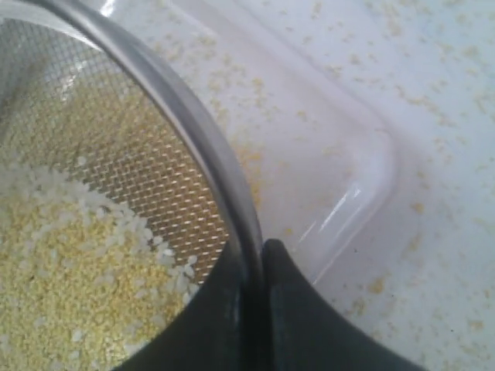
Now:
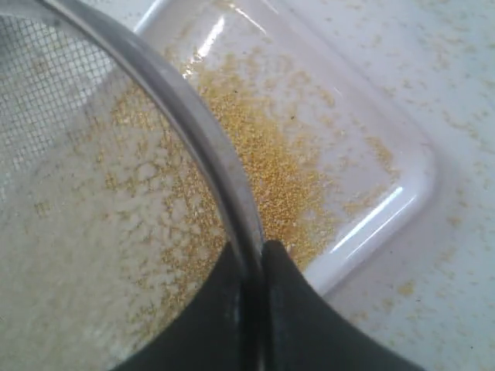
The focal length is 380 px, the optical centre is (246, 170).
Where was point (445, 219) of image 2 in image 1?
[409, 207]
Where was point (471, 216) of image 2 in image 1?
[435, 198]
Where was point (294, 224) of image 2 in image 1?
hidden
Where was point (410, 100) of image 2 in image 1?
[359, 78]
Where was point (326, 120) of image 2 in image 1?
[265, 114]
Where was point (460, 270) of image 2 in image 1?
[429, 257]
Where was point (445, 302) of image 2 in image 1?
[417, 291]
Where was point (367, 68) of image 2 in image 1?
[306, 43]
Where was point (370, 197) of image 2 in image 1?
[327, 196]
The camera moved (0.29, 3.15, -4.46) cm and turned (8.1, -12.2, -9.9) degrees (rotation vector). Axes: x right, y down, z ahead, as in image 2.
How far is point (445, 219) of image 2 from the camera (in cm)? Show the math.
In image 1: (409, 207)
Lens distortion: small
With the camera's turn undone = (409, 207) rotated by (-8.1, 12.2, 9.9) degrees = (508, 311)
Disparity in y = 311 - 219 = 92 px
Pixels from centre = 311 - 170 = 141 px
Depth = (focal length * move down - pixels from centre * move ahead) / disparity = (380 * 3.15 - 141 * (-4.46)) / 92 = (1197 - (-628.86)) / 92 = 1825.86 / 92 = 19.8 cm
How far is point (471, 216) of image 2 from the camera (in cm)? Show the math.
In image 1: (435, 198)
Lens distortion: small
With the camera's turn undone = (435, 198) rotated by (-8.1, 12.2, 9.9) degrees = (543, 307)
Disparity in y = 307 - 216 = 91 px
Pixels from centre = 307 - 170 = 137 px
Depth = (focal length * move down - pixels from centre * move ahead) / disparity = (380 * 3.15 - 137 * (-4.46)) / 91 = (1197 - (-611.02)) / 91 = 1808.02 / 91 = 19.9 cm
